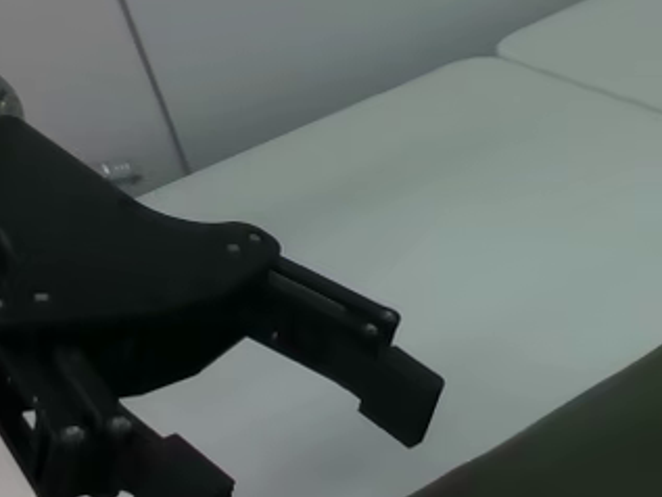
Question: I want the depth gap: how far behind point (x=176, y=422) is point (x=328, y=122)? [mm] Just the number.
Answer: 256

Question: Depth to point (x=333, y=326), please. [mm] Just the number.
Answer: 357

Question: Depth estimate for point (x=414, y=1), please. [mm] Just the number.
Answer: 802

Question: Could you figure out which of point (x=74, y=134) and point (x=230, y=437) is farther away?
Answer: point (x=74, y=134)

Question: At what distance from the camera does point (x=234, y=157) appear? [mm] Just the number.
Answer: 768

Question: Taking depth into account, what's the distance between point (x=328, y=122) and point (x=176, y=422)? [mm] Just the number.
Answer: 302

